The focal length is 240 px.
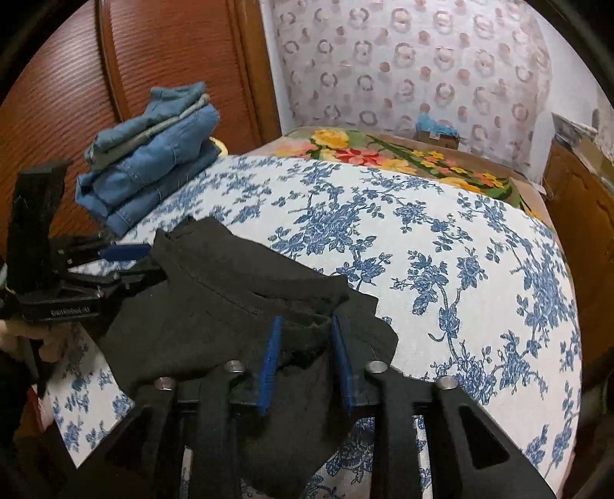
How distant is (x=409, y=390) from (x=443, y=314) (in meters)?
0.105

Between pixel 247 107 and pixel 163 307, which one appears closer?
pixel 163 307

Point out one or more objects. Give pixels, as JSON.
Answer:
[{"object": "wooden wardrobe", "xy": [77, 77]}, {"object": "pants", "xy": [215, 276]}]

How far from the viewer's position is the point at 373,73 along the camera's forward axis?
136.9cm

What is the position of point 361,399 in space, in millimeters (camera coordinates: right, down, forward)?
(18, 42, 65)

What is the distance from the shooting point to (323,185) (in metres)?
0.281

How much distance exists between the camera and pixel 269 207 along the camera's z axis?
10.35 inches

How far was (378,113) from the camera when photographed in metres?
1.595

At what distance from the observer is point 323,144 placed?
1.118 metres

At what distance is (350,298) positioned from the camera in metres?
0.157

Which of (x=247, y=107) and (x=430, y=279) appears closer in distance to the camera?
(x=430, y=279)

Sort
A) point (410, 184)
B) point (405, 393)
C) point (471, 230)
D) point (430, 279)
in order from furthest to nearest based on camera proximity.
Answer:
point (410, 184), point (471, 230), point (430, 279), point (405, 393)

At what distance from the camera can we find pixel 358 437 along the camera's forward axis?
103 mm

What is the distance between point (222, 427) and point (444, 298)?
16.6 cm

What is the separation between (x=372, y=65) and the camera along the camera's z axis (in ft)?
4.325

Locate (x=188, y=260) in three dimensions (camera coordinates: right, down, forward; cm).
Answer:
(-9.4, -0.3, 18.5)

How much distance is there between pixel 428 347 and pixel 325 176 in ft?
0.796

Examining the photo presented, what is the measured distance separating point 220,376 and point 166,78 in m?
1.111
